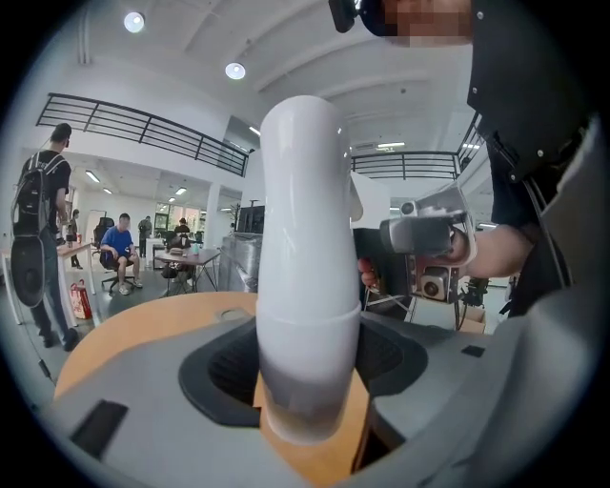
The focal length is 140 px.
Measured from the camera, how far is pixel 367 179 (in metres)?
2.987

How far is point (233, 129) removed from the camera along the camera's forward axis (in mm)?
6052

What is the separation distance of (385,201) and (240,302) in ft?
10.385

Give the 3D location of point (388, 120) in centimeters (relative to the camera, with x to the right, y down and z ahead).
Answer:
(411.4, -580.7, 515.0)

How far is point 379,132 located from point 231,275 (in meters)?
9.125

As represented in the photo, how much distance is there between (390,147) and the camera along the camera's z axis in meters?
6.664

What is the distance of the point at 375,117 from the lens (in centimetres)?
525.1

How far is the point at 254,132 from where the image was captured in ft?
21.634

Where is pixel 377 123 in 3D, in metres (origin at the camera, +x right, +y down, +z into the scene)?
(3.721, -5.852, 5.536)

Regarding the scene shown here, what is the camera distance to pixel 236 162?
17.183 ft

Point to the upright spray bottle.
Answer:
(307,286)

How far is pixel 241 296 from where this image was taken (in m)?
0.999

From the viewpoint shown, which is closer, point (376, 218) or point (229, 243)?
point (229, 243)

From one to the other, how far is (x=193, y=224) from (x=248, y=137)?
7.388m

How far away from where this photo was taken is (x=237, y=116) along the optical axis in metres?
4.732

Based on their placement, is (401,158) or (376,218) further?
(401,158)

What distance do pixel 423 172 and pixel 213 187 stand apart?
759.5cm

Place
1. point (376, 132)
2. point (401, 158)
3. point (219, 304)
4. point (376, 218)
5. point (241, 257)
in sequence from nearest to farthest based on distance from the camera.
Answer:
point (219, 304) → point (241, 257) → point (376, 218) → point (401, 158) → point (376, 132)
